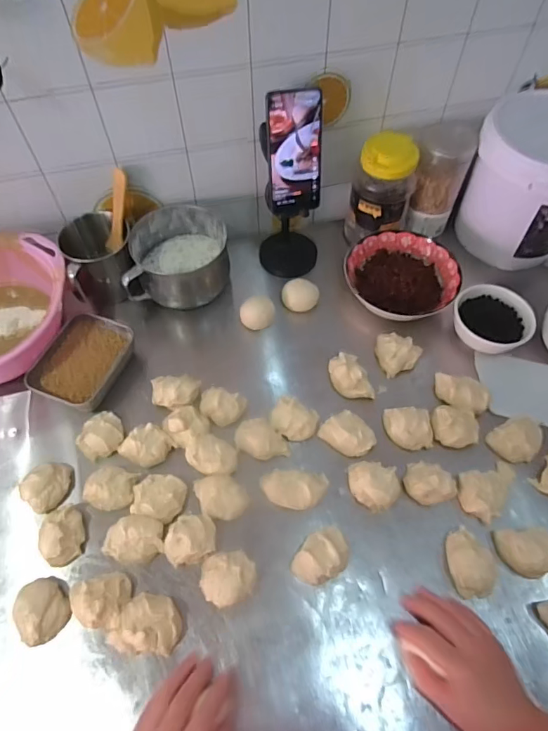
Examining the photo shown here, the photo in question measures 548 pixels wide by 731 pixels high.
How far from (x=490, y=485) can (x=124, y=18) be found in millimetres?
692

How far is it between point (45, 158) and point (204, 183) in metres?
0.226

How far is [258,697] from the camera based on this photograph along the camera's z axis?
47.1cm

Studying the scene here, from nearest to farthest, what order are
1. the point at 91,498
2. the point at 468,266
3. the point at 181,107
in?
1. the point at 91,498
2. the point at 181,107
3. the point at 468,266

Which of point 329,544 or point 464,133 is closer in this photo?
point 329,544

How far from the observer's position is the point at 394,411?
0.625 metres

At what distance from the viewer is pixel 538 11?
64.1 cm

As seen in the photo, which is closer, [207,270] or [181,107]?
[181,107]

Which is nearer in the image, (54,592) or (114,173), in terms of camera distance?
(54,592)

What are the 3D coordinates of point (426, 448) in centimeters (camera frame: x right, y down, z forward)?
(20.1, 10.9, 61.1)

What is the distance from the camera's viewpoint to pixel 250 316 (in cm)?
71.1

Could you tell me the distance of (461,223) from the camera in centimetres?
82.3

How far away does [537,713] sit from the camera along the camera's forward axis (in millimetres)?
415

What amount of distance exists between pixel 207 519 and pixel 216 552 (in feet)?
0.127

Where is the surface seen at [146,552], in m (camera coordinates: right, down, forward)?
(-0.146, 0.214, 0.528)

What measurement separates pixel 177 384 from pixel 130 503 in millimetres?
164

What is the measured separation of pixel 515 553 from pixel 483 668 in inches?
5.13

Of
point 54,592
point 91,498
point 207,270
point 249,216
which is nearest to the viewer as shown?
point 54,592

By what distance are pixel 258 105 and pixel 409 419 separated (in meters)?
0.482

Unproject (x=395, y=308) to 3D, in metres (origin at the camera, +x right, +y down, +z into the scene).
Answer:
(0.184, -0.087, 0.702)

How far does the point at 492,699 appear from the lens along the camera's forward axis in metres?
0.425

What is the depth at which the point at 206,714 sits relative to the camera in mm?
436

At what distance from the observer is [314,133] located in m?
0.645
